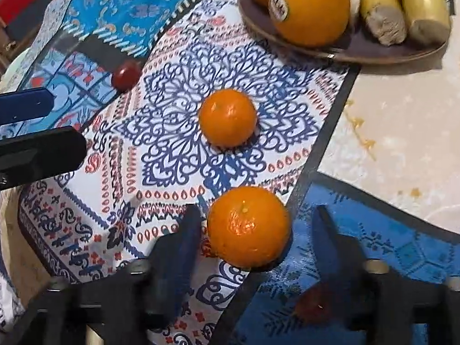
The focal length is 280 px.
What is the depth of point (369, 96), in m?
0.168
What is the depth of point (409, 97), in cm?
16.6
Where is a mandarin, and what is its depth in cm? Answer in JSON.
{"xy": [227, 118], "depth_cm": 15.1}
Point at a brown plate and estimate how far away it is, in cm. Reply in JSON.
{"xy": [396, 56], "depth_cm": 16.6}
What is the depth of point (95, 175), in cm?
16.3
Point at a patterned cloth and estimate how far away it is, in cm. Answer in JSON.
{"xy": [437, 134], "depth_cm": 15.0}
